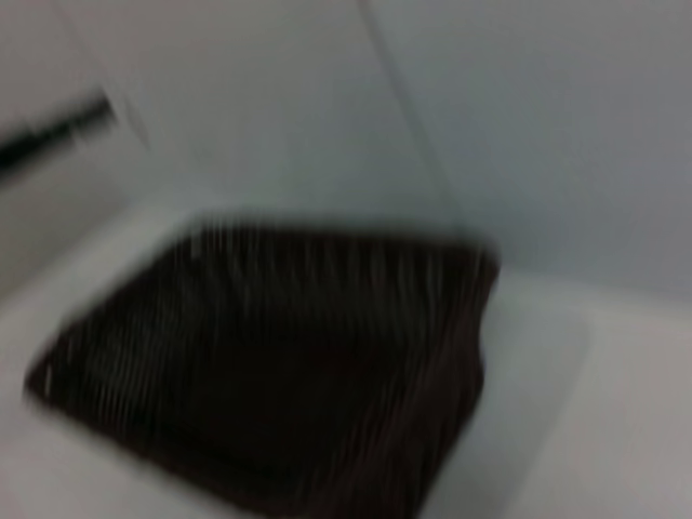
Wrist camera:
Query: Tell me: the spot at (413, 186) or the spot at (3, 68), which is nearer the camera?
Result: spot at (413, 186)
Query: At what distance from the camera does the spot at (280, 304) appear, in mm?
Result: 596
Query: Tell me the depth offset from the spot at (631, 371) to the spot at (183, 274). (in mm)
Result: 149
Query: Which object has the greater depth, the spot at (378, 129) or the spot at (641, 229)?
Result: spot at (378, 129)
Query: For the log: distance between the spot at (631, 371) and the spot at (280, 304), in mm?
Result: 298
